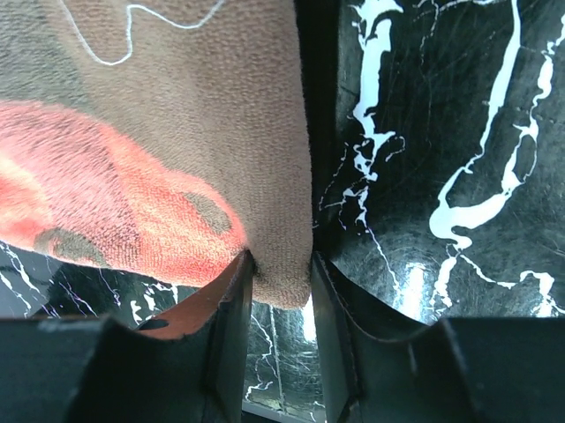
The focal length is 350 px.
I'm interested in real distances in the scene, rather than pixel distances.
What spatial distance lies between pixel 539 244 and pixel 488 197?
2.4cm

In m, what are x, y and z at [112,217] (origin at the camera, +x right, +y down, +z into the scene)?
(-0.081, 0.001, 0.160)

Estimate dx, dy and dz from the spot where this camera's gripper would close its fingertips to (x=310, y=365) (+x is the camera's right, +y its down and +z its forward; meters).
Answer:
(0.016, 0.067, 0.049)

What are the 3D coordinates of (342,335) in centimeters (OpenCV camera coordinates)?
(1.2, 2.6, 7.4)

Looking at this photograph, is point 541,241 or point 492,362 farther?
point 541,241

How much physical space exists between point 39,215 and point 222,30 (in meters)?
0.141

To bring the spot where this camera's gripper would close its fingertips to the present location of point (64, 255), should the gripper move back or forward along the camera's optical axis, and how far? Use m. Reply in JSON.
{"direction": "forward", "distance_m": 0.029}

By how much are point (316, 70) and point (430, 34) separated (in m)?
0.033

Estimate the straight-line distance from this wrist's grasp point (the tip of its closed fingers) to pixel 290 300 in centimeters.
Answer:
2.2

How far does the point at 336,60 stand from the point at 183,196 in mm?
78

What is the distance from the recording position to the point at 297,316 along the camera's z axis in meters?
0.178

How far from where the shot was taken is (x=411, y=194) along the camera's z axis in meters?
0.119

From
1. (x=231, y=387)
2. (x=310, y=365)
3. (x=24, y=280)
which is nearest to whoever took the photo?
(x=231, y=387)

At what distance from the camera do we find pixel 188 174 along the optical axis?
0.133 m

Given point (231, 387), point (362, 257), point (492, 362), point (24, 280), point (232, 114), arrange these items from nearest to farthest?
point (492, 362)
point (231, 387)
point (232, 114)
point (362, 257)
point (24, 280)

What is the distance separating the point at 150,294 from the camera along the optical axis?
0.706 feet

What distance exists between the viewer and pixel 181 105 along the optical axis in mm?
116

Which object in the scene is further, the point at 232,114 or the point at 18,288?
the point at 18,288

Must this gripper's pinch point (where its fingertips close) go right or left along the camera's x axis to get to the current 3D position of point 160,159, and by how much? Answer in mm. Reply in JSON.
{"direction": "left", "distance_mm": 47}

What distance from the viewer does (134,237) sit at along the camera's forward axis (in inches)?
6.38

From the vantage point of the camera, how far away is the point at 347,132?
115 millimetres

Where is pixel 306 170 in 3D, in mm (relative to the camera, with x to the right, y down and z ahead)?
(7, -16, 122)

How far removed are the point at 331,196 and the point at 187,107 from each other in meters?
0.060

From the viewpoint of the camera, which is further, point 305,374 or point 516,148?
point 305,374

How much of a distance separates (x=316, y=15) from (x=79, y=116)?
9.9cm

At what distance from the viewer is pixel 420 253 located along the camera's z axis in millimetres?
131

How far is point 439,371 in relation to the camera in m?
0.036
